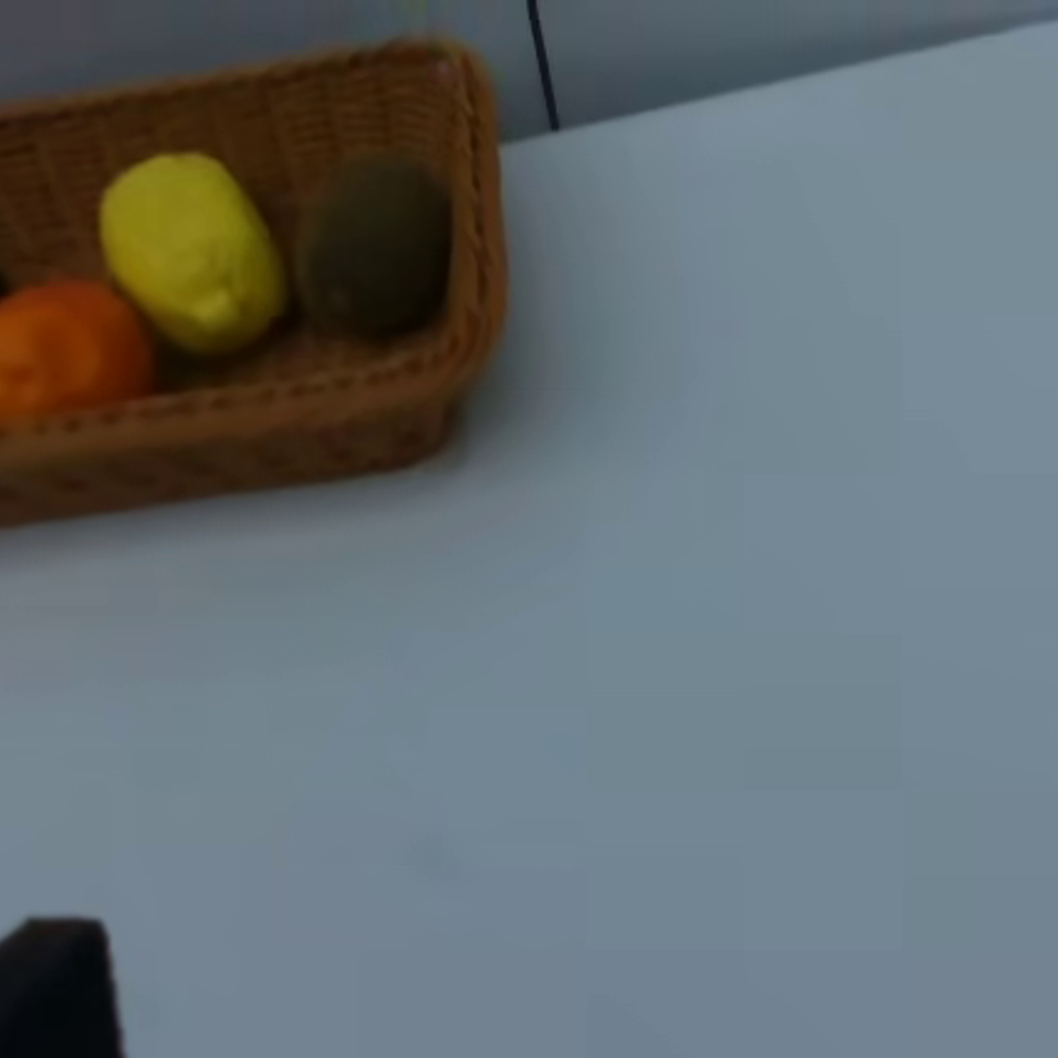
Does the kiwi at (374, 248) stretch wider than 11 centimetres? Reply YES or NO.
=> NO
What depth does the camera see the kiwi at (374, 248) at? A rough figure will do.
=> Approximately 0.54 metres.
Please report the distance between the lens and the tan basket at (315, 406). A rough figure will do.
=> 0.48 metres.
